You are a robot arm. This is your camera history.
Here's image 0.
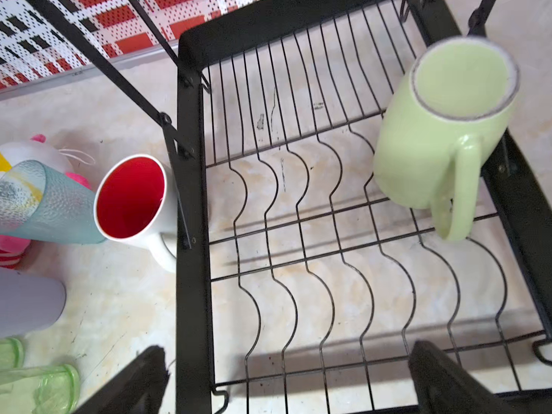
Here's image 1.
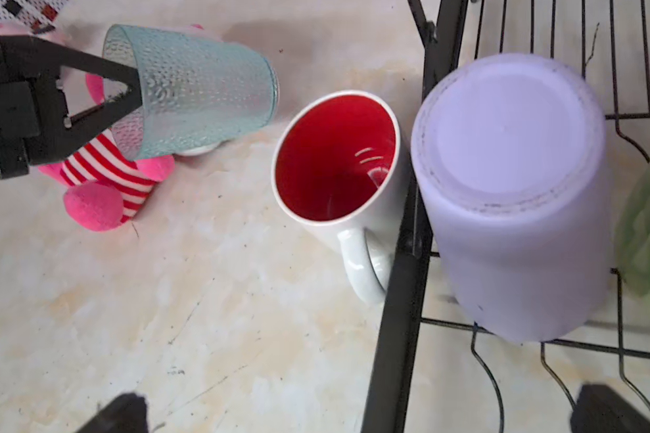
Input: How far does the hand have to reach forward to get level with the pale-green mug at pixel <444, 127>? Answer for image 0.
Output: About 9.6 centimetres.
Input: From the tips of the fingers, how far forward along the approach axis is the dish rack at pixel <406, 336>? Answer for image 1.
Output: About 10.9 centimetres.
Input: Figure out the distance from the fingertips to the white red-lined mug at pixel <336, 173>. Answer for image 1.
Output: 22.3 centimetres away.
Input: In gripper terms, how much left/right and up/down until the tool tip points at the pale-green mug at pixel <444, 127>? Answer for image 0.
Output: 9.2 centimetres right and 6.7 centimetres up should do it.
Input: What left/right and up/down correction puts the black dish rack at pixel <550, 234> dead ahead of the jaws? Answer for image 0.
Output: Roughly 18.2 centimetres right and 0.1 centimetres up.
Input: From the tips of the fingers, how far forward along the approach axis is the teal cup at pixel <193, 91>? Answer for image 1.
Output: 24.5 centimetres or so.
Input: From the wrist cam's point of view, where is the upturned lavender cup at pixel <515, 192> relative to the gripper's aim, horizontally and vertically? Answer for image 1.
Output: Move 4.7 centimetres right and 2.3 centimetres up to align with the upturned lavender cup at pixel <515, 192>.
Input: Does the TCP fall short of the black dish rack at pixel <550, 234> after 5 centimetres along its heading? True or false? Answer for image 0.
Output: True.
